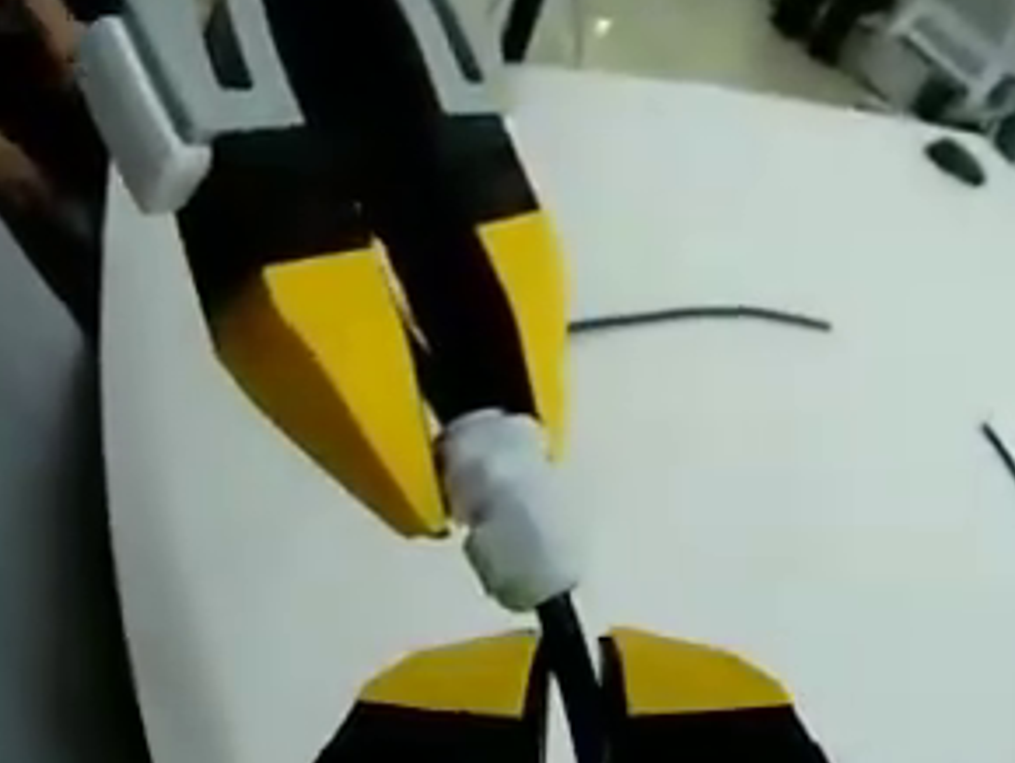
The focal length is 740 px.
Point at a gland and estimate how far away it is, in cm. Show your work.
Position in the image: (505, 502)
Edge pixels: (468, 414), (552, 598)
Size in pixels = sqrt((552 - 468)**2 + (598 - 414)**2) = 202 px
Physical size ~ 3.3 cm
Depth = focal length * physical size / size in pixels = 740 * 3.3 / 202 = 12.1 cm
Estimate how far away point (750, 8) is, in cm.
378.5
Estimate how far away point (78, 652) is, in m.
0.22
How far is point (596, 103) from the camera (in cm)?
64.7
